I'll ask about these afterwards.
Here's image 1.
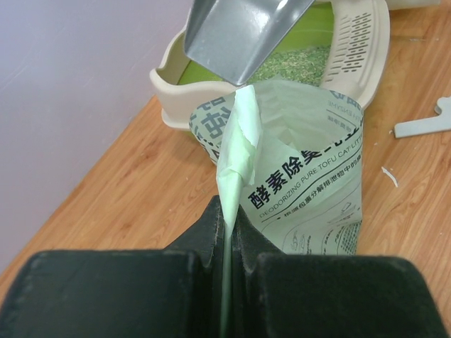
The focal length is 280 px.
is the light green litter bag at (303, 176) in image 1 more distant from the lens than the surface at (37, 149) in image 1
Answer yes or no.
no
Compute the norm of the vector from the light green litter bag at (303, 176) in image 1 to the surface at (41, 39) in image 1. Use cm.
59.7 cm
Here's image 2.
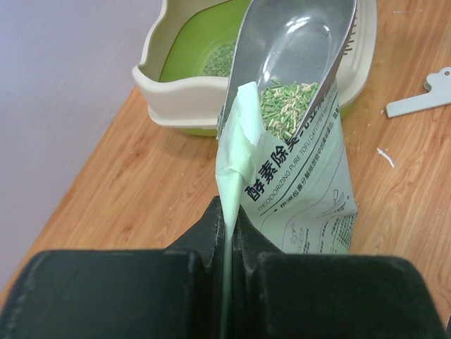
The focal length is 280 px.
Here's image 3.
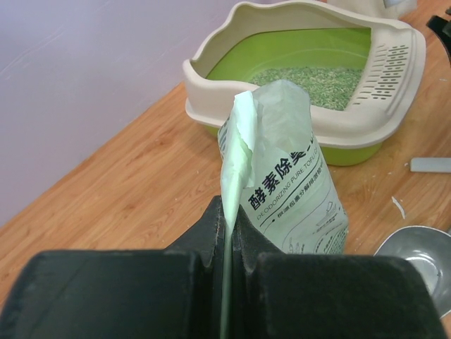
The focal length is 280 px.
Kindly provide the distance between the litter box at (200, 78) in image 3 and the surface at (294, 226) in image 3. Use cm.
31.6 cm
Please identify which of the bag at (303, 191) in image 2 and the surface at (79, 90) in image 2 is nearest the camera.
the bag at (303, 191) in image 2
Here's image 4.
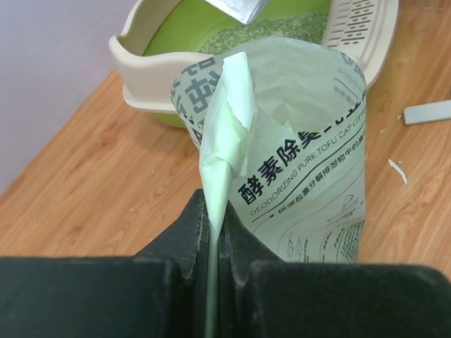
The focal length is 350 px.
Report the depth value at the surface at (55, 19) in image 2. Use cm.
52.3 cm
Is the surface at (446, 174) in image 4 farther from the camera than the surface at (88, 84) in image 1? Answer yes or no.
no
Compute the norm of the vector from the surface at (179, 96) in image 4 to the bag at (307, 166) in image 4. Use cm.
8.6 cm
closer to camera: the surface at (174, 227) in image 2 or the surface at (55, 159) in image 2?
the surface at (174, 227) in image 2
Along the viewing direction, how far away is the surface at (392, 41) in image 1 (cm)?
46.9 cm
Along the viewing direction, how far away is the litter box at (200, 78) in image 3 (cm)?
42.5 cm
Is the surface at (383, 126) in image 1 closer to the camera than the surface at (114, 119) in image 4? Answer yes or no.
yes
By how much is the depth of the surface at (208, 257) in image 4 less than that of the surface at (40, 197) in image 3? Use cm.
54.7 cm
